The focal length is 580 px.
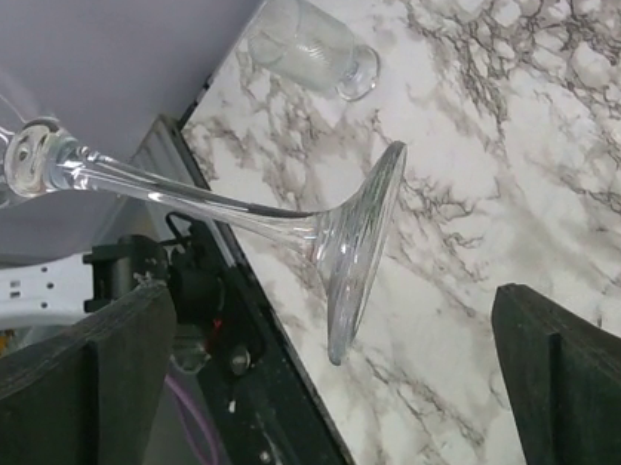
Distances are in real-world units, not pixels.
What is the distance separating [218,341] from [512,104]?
0.400m

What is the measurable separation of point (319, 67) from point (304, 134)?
0.117m

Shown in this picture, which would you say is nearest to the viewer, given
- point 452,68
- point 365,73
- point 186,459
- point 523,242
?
point 523,242

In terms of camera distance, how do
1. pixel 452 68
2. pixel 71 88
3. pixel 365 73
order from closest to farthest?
pixel 452 68, pixel 365 73, pixel 71 88

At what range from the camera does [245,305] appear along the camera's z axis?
634mm

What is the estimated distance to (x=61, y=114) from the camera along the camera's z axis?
0.764 meters

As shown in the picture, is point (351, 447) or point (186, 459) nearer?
point (351, 447)

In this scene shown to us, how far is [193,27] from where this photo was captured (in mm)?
752

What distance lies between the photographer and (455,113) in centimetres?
48.8

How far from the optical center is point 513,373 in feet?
0.434

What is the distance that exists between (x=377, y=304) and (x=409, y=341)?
0.048 meters

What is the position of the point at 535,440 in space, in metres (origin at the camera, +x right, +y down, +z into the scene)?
(0.046, 0.042, 0.115)

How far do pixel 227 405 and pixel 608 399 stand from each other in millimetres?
592

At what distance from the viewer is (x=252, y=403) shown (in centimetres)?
60.9

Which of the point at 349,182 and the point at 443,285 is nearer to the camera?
the point at 443,285

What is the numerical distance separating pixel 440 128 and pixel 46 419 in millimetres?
450

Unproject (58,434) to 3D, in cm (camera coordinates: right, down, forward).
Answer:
(-4.0, 3.2, 9.5)

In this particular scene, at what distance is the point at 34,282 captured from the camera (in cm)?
55.0

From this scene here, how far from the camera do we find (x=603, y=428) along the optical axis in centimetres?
8.2

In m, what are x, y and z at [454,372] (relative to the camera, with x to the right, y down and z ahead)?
(0.114, 0.111, 0.456)

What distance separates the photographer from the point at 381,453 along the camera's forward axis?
493mm

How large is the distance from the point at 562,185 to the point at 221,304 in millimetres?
387

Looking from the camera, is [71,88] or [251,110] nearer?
[251,110]
